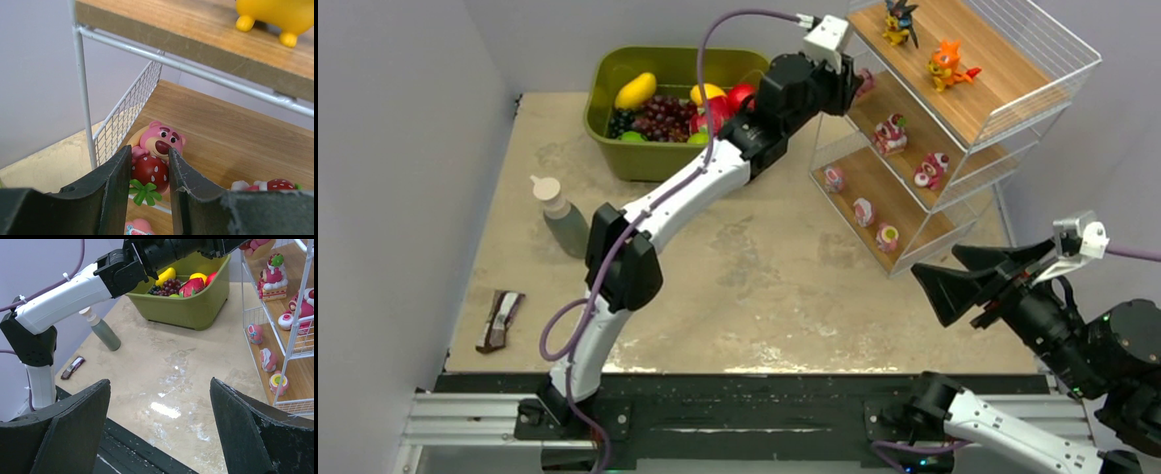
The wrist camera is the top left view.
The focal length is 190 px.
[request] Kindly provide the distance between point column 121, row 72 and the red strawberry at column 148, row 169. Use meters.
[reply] My estimate is 0.396 meters.
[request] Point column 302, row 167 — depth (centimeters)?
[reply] About 24.3 centimeters.
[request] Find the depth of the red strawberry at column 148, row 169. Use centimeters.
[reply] Somewhere near 13.2 centimeters.
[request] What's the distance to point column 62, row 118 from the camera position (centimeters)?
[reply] Approximately 46.0 centimeters.
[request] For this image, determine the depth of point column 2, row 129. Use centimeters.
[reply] The camera is 37.8 centimeters from point column 2, row 129.
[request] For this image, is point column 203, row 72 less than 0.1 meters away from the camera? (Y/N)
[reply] Y.
